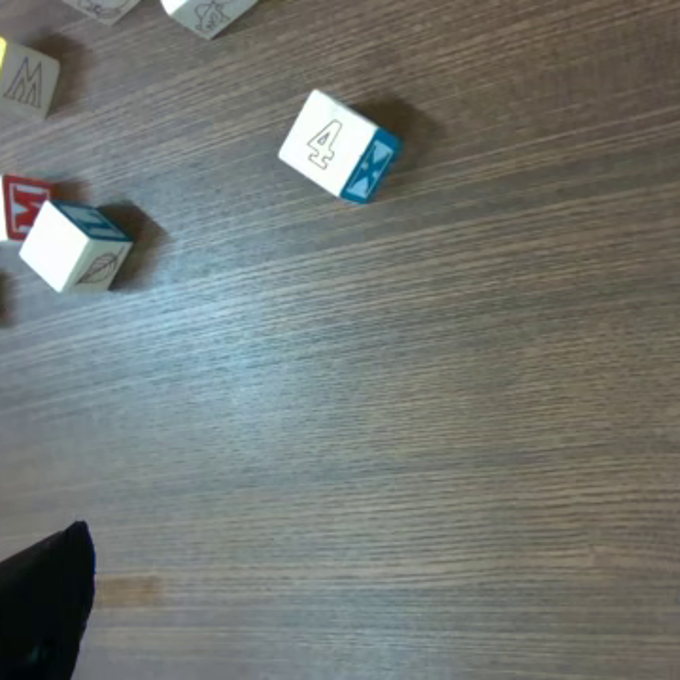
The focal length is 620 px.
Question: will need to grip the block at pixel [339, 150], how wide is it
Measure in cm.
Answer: ~4.0 centimetres.

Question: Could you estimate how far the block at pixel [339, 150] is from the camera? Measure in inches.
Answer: ~9.0 inches.

